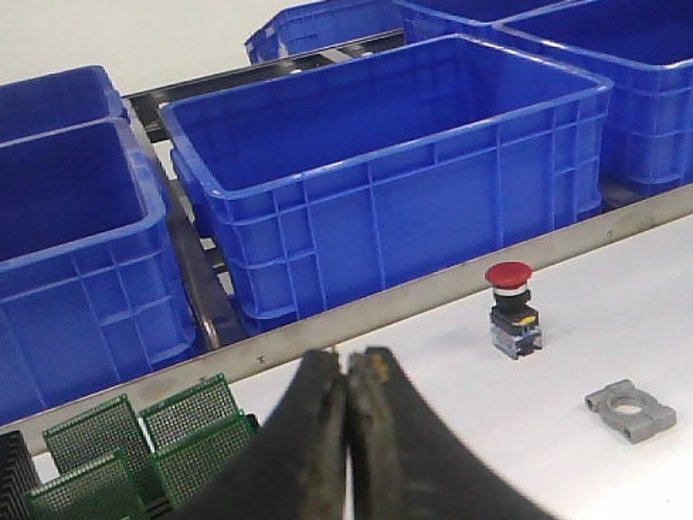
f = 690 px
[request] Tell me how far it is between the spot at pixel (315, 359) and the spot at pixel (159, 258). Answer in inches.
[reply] 19.7 inches
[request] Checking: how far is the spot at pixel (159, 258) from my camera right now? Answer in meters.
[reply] 0.595 meters
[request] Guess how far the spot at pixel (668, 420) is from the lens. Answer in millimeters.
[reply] 490 millimeters
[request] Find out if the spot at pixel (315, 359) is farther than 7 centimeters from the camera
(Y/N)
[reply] Y
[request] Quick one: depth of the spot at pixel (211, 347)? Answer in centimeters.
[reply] 66.1 centimeters
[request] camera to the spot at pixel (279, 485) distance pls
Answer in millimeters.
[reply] 77 millimeters
